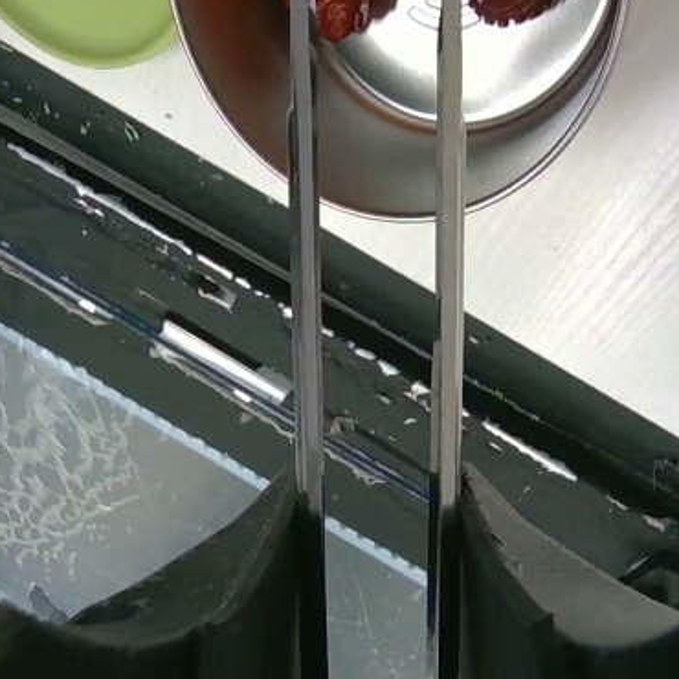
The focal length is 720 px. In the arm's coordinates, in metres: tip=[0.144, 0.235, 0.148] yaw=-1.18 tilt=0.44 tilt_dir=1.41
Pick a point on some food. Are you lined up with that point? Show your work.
Food: pixel (501, 2)
Going straight down, the gripper lands at: (529, 210)
Offset right in the image ≈ -0.012 m
Offset up in the image ≈ 0.067 m
Image right, in the arm's axes = (cos(yaw), sin(yaw)) = (cos(-1.18), sin(-1.18)) = (0.381, -0.925)
Image up, in the arm's axes = (-sin(yaw), cos(yaw)) = (0.925, 0.381)
Move = offset right · image right + offset up · image up = -0.012 · (0.381, -0.925) + 0.067 · (0.925, 0.381) = (0.057, 0.037) m
Target = tip + move = (0.144, 0.235) + (0.057, 0.037) = (0.201, 0.272) m
Length of the move = √(0.057² + 0.037²) = 0.068 m
Lined up (within 0.02 m)? 0.068 ≥ 0.02, so no
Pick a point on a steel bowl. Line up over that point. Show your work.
Steel bowl: pixel (533, 76)
Going straight down, the gripper lands at: (529, 210)
Offset right in the image ≈ -0.001 m
Offset up in the image ≈ 0.047 m
Image right, in the arm's axes = (cos(yaw), sin(yaw)) = (cos(-1.18), sin(-1.18)) = (0.381, -0.925)
Image up, in the arm's axes = (-sin(yaw), cos(yaw)) = (0.925, 0.381)
Move = offset right · image right + offset up · image up = -0.001 · (0.381, -0.925) + 0.047 · (0.925, 0.381) = (0.043, 0.019) m
Target = tip + move = (0.144, 0.235) + (0.043, 0.019) = (0.187, 0.254) m
Length of the move = √(0.043² + 0.019²) = 0.047 m
Lined up before moving (within 0.02 m)? 0.047 ≥ 0.02, so no
